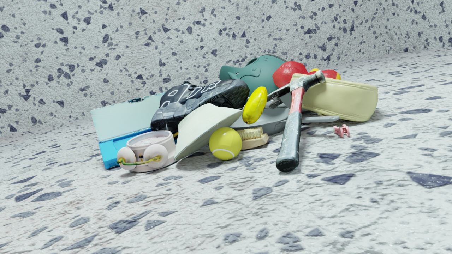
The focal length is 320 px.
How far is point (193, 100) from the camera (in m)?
0.75
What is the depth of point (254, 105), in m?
0.71
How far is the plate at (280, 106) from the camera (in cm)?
98.6
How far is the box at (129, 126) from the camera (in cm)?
84.8
